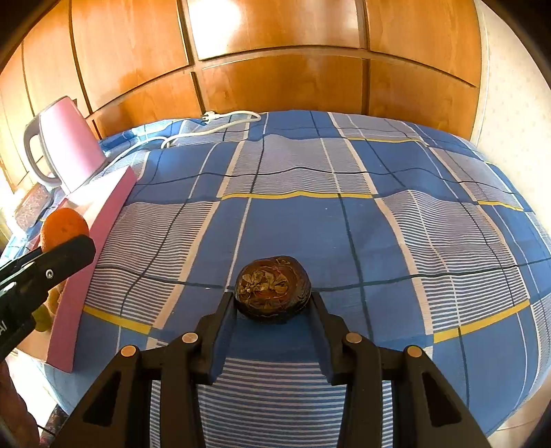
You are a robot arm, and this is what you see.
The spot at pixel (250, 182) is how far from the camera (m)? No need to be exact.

approximately 0.24 m

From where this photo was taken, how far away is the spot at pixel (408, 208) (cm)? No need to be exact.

approximately 18 cm

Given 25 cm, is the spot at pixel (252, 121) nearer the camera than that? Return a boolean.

false

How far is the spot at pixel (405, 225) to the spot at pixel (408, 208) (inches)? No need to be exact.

approximately 1 in

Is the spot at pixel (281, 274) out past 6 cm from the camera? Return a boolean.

true

